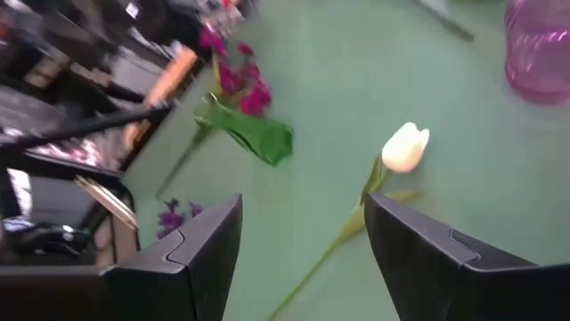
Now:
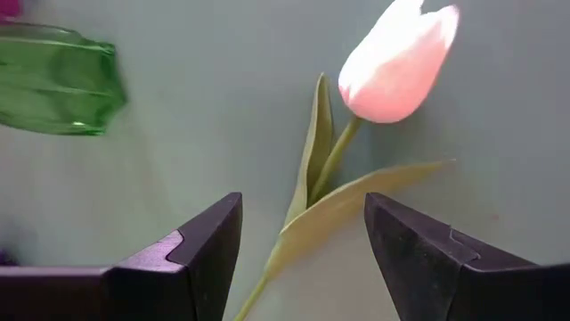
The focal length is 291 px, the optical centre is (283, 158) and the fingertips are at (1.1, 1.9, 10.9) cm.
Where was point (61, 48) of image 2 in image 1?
[274, 127]
